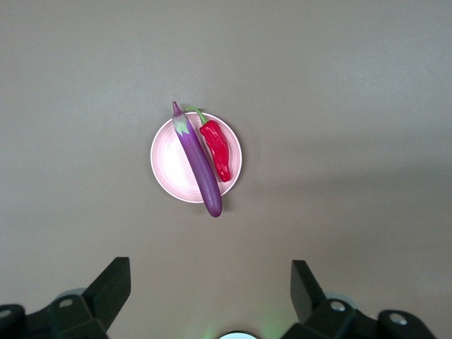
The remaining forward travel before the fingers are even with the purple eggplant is 0.399 m.
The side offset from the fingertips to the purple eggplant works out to 0.050 m to the left.
